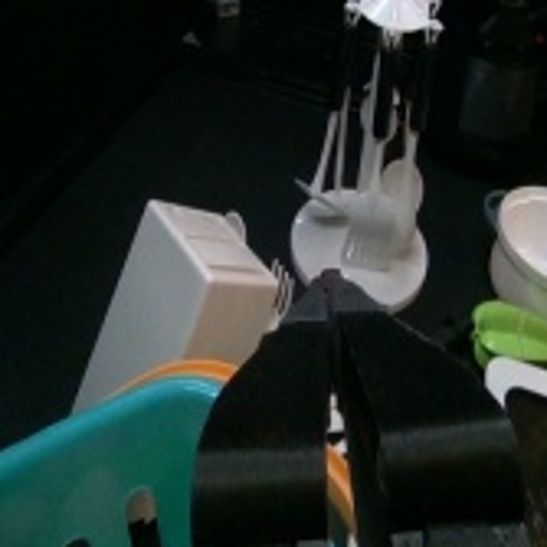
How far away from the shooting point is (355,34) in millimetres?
371

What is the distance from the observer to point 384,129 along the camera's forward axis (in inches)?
15.36

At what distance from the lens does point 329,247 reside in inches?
18.51

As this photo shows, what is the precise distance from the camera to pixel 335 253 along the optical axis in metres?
0.47

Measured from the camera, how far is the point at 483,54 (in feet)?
1.81

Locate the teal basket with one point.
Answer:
(27,535)

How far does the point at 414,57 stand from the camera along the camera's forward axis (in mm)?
371

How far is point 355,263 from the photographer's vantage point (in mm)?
458

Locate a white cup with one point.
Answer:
(538, 230)

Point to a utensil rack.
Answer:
(371,178)

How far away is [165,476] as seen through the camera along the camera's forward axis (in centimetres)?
26.6
